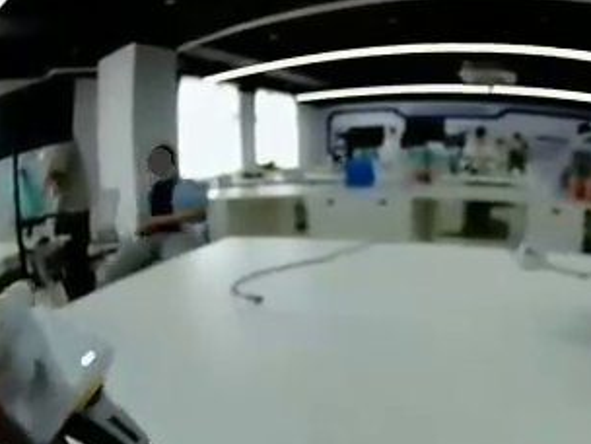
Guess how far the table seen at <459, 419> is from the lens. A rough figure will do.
13 inches

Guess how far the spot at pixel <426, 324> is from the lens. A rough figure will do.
23 inches

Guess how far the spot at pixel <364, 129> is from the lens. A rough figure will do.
213 inches

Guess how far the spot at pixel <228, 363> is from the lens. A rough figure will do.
21 inches

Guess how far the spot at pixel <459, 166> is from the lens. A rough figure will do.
198 inches

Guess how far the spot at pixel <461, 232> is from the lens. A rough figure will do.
182 inches

